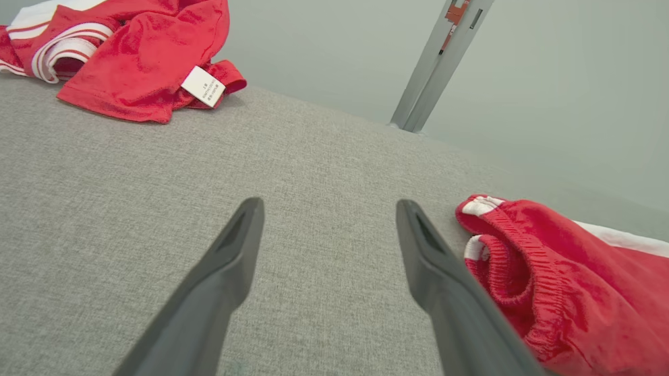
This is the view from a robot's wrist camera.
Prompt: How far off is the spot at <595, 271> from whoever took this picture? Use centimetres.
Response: 21.8 cm

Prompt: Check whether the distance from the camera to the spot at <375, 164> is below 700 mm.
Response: Yes

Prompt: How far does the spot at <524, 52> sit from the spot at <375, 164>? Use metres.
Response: 0.506 m

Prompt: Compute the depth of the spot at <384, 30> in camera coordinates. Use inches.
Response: 24.3 in

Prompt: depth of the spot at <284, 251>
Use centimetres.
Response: 20.9 cm

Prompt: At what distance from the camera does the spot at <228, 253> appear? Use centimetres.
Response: 8.0 cm

